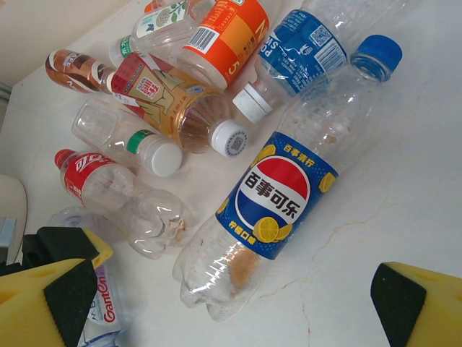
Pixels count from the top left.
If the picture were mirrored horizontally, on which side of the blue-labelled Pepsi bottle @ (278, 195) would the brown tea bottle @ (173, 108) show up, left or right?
Right

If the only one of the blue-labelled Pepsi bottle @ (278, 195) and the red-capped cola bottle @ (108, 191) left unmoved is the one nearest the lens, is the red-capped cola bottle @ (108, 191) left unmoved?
No

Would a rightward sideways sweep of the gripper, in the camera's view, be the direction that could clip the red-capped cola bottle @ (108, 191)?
No

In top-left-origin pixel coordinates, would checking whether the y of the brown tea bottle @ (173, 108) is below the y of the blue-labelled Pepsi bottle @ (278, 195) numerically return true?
Yes

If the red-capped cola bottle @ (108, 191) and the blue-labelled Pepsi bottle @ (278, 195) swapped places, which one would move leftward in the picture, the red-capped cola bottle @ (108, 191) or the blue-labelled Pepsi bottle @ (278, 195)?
The blue-labelled Pepsi bottle

